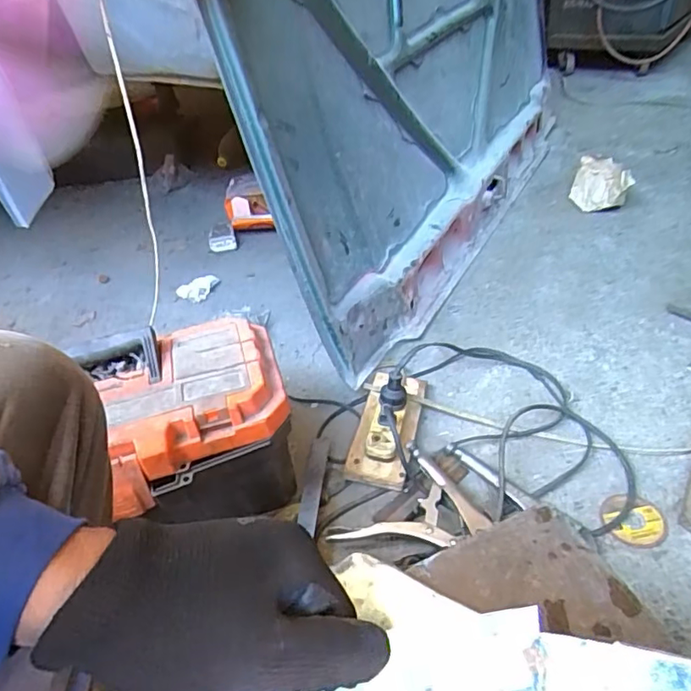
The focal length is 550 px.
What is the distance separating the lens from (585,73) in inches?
80.94

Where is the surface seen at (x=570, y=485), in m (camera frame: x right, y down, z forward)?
(0.286, 0.178, 0.703)

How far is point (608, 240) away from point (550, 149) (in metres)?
0.530

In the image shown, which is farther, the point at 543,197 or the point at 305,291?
the point at 543,197

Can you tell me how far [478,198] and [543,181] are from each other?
35.3cm

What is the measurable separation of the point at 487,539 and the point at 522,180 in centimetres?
118.9

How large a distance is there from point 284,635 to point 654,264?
1.066m

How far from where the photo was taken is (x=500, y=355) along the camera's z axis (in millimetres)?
896

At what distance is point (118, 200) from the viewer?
160.9 cm

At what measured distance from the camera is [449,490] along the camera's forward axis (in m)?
0.679

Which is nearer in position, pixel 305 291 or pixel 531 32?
pixel 305 291

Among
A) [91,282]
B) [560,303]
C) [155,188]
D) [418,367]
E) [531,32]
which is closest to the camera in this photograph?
[418,367]

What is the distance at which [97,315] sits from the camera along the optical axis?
1.172 m

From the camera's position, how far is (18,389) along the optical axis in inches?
12.54

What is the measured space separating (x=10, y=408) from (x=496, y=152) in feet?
3.989

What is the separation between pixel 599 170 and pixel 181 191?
1.109m

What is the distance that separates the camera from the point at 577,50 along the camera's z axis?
1986 millimetres

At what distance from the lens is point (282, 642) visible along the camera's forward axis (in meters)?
0.224

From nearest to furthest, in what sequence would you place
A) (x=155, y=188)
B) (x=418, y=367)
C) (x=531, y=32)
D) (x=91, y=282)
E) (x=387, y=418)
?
(x=387, y=418)
(x=418, y=367)
(x=91, y=282)
(x=531, y=32)
(x=155, y=188)

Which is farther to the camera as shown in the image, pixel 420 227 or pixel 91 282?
pixel 91 282

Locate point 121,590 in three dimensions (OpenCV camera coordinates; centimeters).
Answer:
(-8.7, 9.5, 21.4)

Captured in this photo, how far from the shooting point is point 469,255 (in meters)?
1.132

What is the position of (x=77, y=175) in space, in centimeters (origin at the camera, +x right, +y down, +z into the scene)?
(-85.4, -54.1, 176.3)
